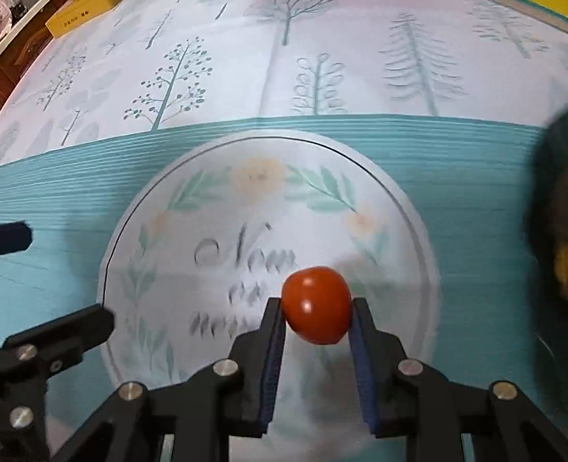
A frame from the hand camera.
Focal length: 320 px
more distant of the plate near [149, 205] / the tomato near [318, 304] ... The plate.
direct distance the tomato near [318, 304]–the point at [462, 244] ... 9.6 cm.
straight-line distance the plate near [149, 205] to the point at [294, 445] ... 16.7 cm.
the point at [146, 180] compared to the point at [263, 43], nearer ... The point at [146, 180].
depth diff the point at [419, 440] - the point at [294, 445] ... -8.0 cm.
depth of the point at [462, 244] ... 14.8 cm.
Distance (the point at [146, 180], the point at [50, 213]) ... 11.0 cm.
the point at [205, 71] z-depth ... 24.3 cm.
